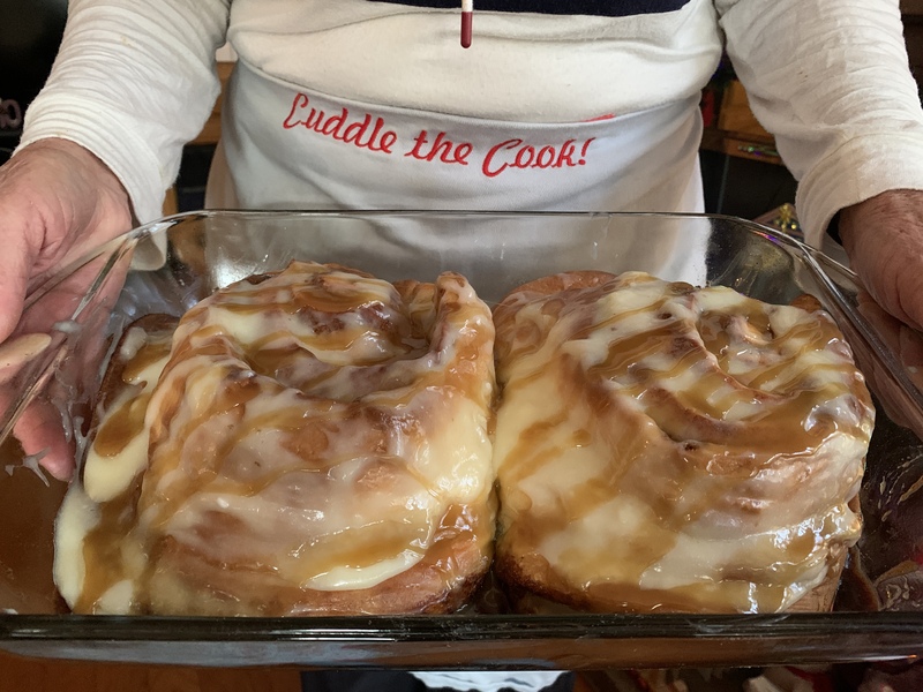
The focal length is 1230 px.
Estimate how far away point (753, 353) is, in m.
0.56
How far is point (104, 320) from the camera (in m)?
0.62
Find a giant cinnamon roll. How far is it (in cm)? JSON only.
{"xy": [291, 456], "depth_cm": 50.0}
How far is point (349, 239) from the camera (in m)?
0.69
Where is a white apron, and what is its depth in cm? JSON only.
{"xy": [451, 168], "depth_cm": 72.8}
